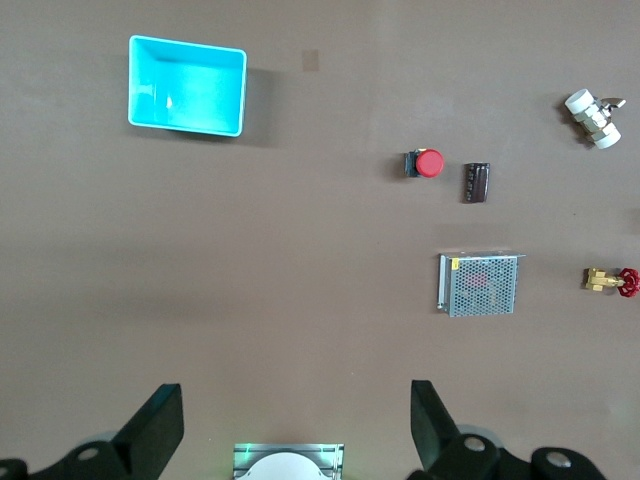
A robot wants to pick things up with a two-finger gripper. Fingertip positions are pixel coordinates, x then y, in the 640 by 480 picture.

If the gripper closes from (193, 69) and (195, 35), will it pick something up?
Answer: Yes

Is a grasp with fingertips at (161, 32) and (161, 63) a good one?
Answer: Yes

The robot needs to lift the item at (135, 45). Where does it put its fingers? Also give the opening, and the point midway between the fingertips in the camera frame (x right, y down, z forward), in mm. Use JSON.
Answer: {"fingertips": [[174, 65], [179, 34]], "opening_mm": 38, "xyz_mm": [-192, -255, 504]}

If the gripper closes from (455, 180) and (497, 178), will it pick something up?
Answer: Yes

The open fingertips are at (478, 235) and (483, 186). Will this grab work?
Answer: No

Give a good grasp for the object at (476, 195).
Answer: [[472, 207], [481, 158]]

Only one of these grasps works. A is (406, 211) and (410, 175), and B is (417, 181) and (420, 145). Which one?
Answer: B

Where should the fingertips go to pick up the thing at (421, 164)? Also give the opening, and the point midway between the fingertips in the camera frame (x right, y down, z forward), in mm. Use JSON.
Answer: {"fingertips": [[423, 184], [424, 143]], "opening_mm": 59, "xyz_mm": [145, -116, 558]}

